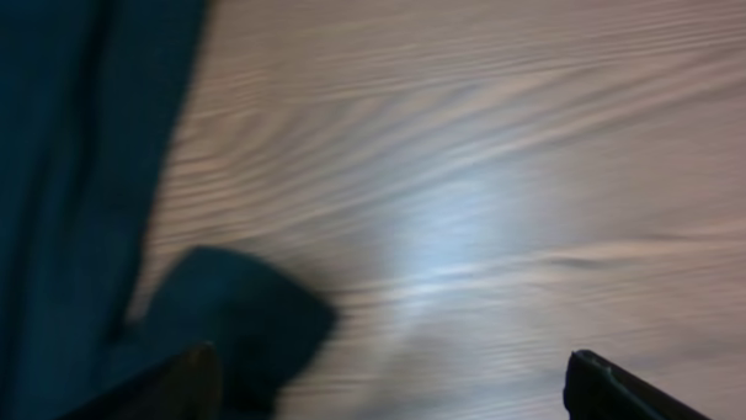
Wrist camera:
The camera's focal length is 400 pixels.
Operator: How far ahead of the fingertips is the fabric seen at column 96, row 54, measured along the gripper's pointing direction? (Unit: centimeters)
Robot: 19.9 cm
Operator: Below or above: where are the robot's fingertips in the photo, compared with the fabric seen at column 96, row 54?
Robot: Below
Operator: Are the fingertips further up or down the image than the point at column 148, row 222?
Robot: Down
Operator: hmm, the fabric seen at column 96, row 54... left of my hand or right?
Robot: Left
